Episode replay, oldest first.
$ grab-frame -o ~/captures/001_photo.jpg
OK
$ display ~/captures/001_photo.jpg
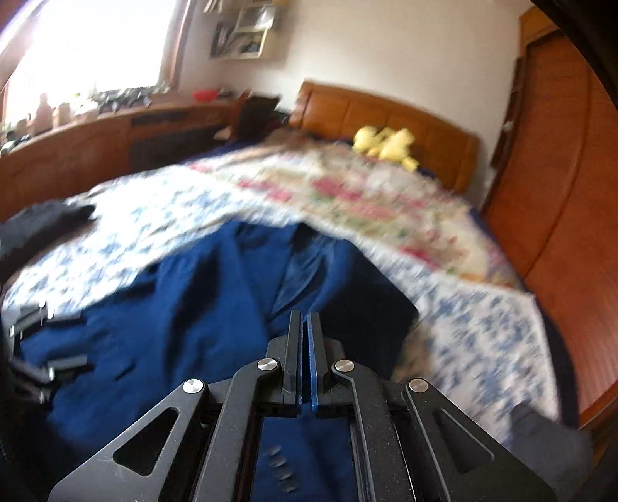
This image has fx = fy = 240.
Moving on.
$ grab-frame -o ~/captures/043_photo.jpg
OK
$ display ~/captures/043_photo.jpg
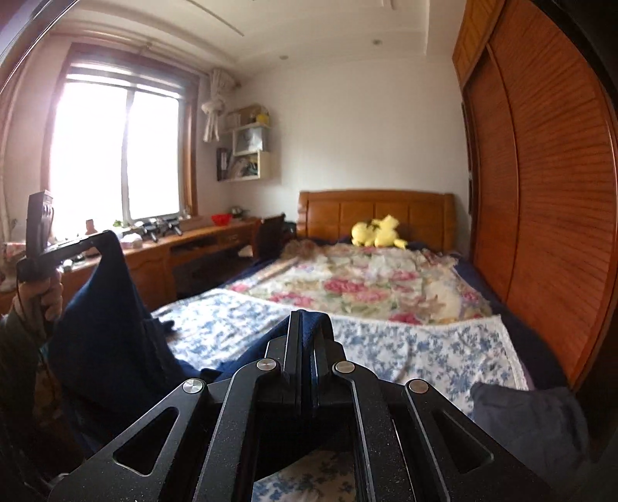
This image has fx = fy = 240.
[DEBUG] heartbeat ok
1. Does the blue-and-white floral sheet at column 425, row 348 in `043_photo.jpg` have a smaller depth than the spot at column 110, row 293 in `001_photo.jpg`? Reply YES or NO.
NO.
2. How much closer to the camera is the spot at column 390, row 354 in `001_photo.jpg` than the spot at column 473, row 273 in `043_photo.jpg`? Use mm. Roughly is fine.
881
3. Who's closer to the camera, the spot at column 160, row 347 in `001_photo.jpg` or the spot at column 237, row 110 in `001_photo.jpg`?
spot at column 160, row 347 in `001_photo.jpg`
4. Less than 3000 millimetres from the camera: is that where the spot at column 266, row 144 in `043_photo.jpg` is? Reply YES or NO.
YES.
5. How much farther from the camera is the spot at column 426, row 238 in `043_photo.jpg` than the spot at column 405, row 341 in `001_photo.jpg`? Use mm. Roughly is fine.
1473
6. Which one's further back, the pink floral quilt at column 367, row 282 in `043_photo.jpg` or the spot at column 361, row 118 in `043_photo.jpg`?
spot at column 361, row 118 in `043_photo.jpg`
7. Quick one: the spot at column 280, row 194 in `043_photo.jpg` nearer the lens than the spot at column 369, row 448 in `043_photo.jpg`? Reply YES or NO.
NO.
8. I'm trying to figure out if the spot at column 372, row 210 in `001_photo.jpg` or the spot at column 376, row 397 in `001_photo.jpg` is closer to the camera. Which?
spot at column 376, row 397 in `001_photo.jpg`
